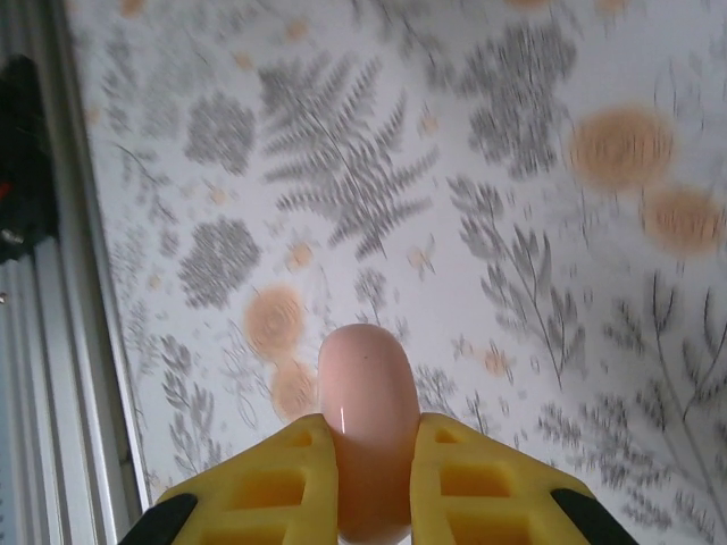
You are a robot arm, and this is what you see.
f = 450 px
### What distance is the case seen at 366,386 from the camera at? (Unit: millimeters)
~89mm

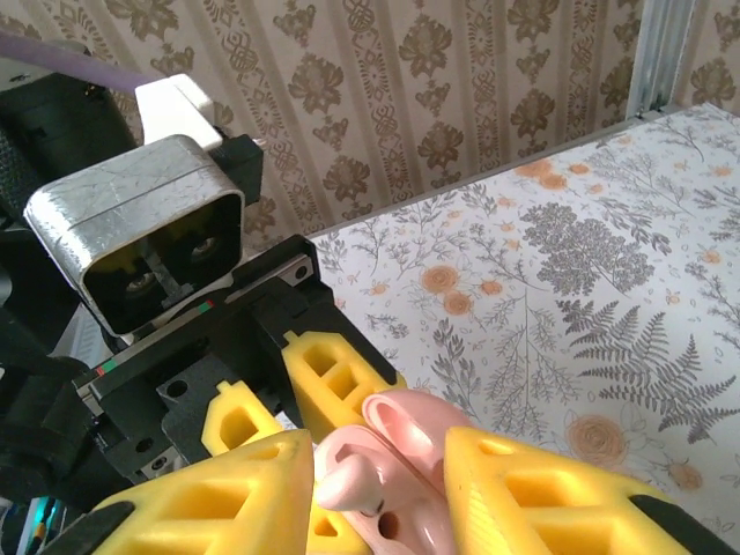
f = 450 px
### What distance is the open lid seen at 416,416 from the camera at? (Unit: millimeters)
~120mm

